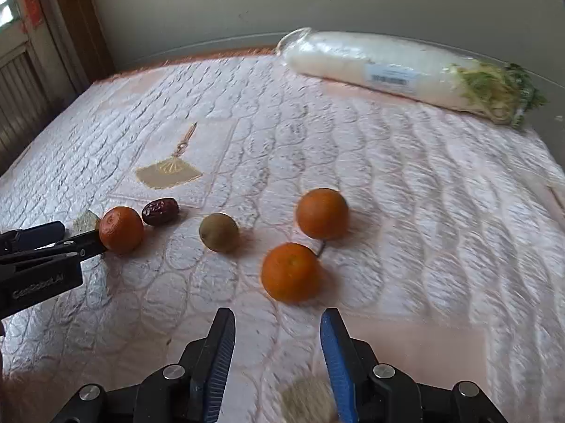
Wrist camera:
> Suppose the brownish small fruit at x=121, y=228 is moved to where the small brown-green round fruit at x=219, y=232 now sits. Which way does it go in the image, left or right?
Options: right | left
right
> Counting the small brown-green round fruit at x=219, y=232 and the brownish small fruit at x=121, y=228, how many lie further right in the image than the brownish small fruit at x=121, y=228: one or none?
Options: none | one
one
